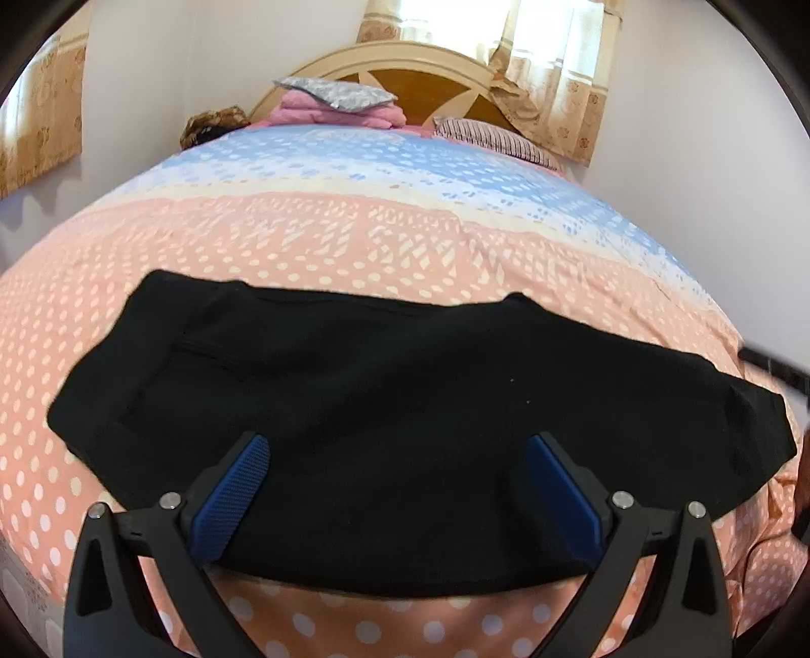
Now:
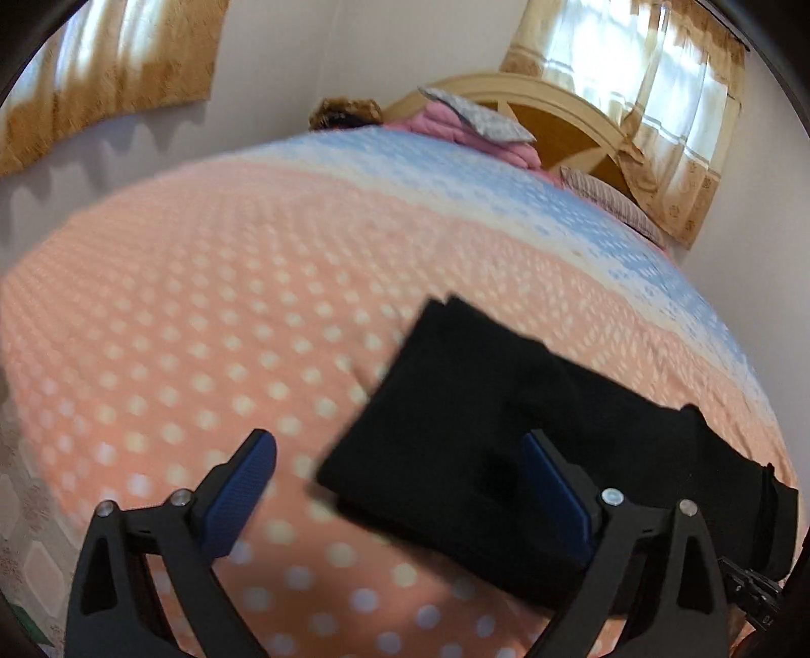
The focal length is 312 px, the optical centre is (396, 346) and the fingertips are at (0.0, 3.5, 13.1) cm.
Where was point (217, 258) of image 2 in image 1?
[46, 303]
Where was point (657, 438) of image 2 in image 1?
[409, 342]
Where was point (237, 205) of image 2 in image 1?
[70, 254]
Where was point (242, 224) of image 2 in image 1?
[65, 270]
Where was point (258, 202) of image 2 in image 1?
[84, 246]
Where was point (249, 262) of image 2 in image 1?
[62, 299]
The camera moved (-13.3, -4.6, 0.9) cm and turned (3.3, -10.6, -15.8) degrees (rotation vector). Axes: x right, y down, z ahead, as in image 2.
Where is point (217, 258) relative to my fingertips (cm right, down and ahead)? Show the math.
In image 1: (46, 303)
Lens distortion: too large to triangulate
Depth ≈ 17.8 cm
Right of the camera ≈ -12.0 cm
Down from the camera ≈ -5.9 cm
Offset = (right, down, depth) - fingertips = (-12.0, -5.9, 17.8) - (0.0, 3.5, 13.1) = (-12.0, -9.4, 4.7) cm
If I closed now, would that point be between the fingertips? no
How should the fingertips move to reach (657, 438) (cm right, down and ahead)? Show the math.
In image 1: (409, 342)
Lens distortion: too large to triangulate
Depth ≈ 14.1 cm
Right of the camera ≈ 16.8 cm
Down from the camera ≈ 5.9 cm
Offset = (right, down, depth) - fingertips = (16.8, 5.9, 14.1) - (0.0, 3.5, 13.1) = (16.8, 2.4, 1.0) cm
If I closed now, would that point be between the fingertips? no
